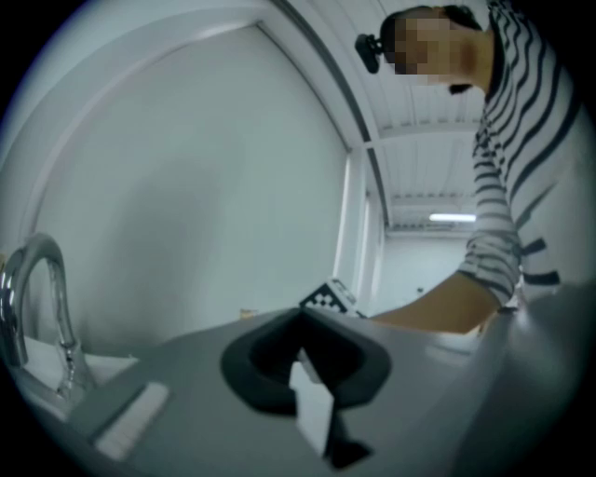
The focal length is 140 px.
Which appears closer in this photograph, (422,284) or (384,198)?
(384,198)

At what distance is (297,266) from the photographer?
0.754 metres

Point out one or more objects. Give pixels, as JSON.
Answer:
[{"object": "point", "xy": [300, 321]}]

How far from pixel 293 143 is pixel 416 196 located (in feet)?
9.610

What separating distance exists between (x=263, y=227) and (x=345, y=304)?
45.7cm

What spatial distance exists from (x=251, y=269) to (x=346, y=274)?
2.815ft

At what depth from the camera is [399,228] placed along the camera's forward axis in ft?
11.598

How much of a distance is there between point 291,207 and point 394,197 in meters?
2.881

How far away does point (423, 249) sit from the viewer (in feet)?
10.488

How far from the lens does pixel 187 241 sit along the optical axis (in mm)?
334

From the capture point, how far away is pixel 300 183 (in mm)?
759

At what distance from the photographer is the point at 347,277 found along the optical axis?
1.114m

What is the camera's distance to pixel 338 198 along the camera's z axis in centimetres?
121.5

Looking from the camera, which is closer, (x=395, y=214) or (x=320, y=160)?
(x=320, y=160)

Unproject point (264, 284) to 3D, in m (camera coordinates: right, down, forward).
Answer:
(-0.148, 0.195, 0.569)

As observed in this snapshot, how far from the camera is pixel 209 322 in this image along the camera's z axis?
374 mm

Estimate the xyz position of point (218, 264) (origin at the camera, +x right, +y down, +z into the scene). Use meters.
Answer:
(-0.258, 0.082, 0.411)

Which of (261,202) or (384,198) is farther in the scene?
(384,198)
